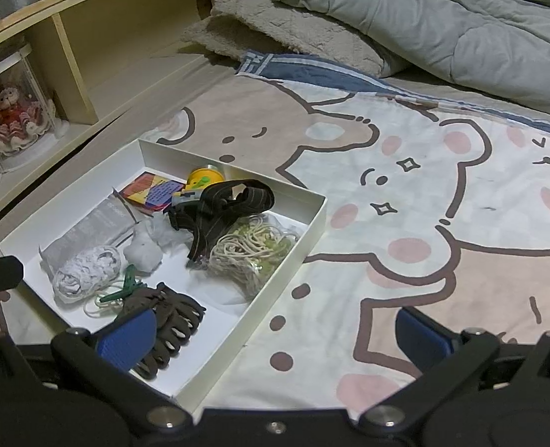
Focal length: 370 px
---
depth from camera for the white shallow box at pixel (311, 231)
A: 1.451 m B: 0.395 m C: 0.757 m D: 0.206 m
B

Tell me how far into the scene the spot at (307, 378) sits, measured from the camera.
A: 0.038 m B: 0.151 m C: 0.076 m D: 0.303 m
D

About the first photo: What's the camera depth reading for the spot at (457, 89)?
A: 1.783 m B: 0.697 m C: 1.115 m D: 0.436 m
B

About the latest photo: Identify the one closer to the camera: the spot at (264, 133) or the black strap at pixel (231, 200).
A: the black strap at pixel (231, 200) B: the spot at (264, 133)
A

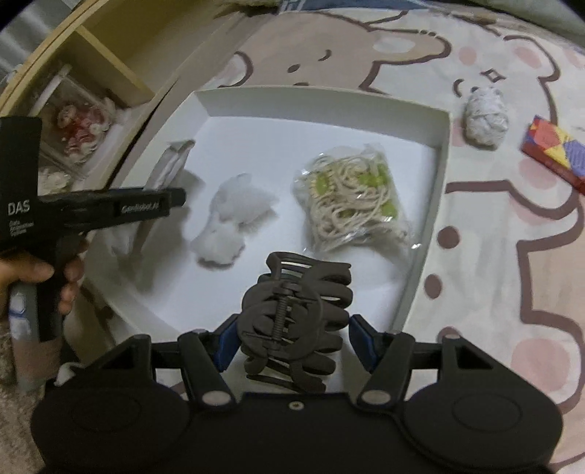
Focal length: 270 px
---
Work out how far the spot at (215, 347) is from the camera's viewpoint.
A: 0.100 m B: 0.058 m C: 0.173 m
A

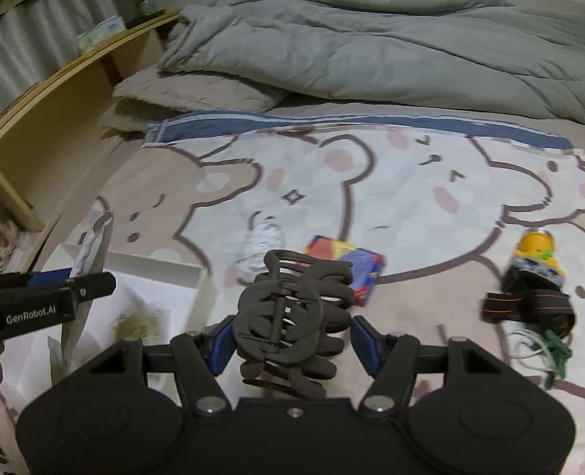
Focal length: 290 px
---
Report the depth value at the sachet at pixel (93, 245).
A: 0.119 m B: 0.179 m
B

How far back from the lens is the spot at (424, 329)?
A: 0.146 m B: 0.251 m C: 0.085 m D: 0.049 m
B

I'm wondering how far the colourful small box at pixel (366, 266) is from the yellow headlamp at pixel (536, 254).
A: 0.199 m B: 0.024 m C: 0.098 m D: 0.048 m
A

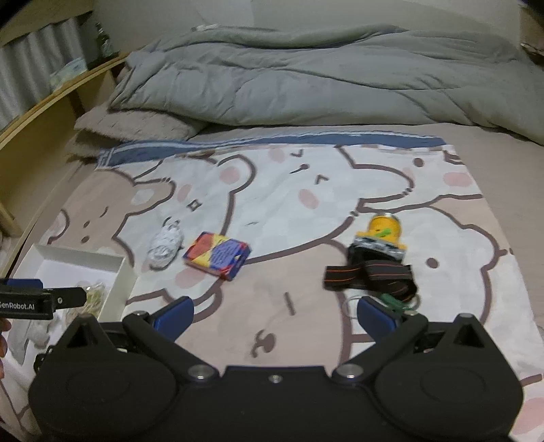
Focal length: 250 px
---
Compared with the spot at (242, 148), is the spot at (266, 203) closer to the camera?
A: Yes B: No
A

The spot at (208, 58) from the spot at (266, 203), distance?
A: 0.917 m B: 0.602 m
B

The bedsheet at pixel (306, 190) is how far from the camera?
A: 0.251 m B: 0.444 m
B

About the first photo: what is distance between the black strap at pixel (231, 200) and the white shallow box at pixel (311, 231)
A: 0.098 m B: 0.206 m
A

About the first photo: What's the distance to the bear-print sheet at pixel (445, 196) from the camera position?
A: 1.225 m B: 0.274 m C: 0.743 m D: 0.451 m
D

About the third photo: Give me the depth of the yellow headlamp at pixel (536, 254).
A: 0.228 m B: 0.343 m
A

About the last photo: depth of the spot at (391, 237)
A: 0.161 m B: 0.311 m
B

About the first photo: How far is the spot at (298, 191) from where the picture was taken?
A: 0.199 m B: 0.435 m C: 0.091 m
B

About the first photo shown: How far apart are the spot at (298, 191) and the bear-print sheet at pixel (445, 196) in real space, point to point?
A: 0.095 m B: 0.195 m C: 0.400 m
B

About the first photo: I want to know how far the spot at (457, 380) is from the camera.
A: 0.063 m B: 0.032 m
A

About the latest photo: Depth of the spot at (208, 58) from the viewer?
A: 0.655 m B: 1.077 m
A

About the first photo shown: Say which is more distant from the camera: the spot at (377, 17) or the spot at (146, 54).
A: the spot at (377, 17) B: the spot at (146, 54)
B

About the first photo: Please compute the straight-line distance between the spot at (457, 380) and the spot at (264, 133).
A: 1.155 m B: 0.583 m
B

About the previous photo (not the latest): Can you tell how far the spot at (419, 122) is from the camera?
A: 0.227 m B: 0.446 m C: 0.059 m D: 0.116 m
B

